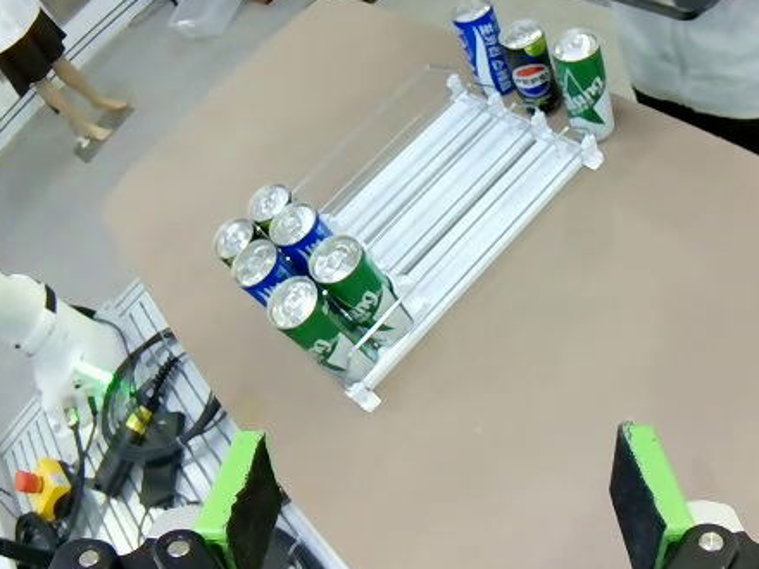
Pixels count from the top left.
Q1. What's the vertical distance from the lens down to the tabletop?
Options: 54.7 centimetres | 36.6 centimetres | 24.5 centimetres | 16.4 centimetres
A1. 54.7 centimetres

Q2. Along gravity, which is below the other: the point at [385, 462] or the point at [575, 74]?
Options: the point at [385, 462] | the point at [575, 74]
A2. the point at [385, 462]

